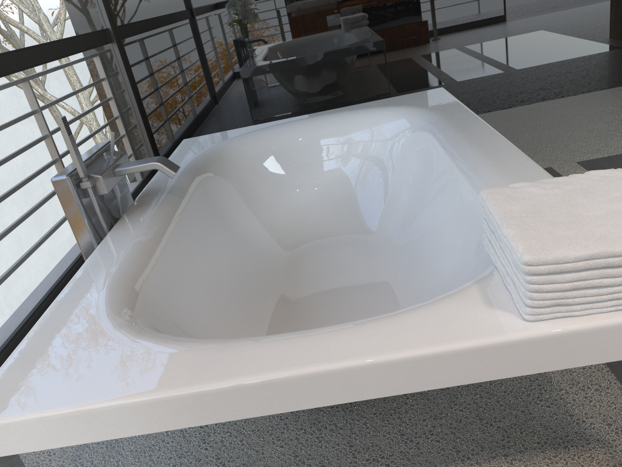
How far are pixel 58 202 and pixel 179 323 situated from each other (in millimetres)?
2495

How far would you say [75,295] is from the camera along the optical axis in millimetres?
1363

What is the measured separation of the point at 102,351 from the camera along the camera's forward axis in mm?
1102

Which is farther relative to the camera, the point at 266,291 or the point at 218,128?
the point at 218,128

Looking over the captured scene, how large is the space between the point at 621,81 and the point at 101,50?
5.57m

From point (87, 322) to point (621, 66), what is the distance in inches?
153

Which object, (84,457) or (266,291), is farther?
(266,291)

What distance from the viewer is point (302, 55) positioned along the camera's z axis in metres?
3.70

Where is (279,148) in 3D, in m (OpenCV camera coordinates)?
(-0.15, -0.38, 2.55)

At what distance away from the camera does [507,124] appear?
3.54m

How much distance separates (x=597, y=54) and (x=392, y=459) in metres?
3.44

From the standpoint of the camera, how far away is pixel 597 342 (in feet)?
2.93

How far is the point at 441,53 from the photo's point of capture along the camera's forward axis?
12.1 feet

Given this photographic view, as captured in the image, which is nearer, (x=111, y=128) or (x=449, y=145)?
(x=449, y=145)

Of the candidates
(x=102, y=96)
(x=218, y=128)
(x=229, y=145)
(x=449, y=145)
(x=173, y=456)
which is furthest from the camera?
(x=102, y=96)

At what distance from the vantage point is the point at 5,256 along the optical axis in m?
3.00

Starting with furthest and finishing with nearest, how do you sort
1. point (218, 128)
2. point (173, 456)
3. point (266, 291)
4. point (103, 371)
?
point (218, 128), point (266, 291), point (173, 456), point (103, 371)

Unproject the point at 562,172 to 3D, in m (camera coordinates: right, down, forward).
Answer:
(1.25, -0.27, 2.67)

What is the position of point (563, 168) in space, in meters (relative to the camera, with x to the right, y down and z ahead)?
(1.28, -0.30, 2.72)

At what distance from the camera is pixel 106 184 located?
1.74 m

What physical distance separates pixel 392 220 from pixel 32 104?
3986 mm

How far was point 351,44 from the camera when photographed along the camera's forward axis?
12.0 feet

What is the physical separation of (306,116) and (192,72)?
1.46 meters
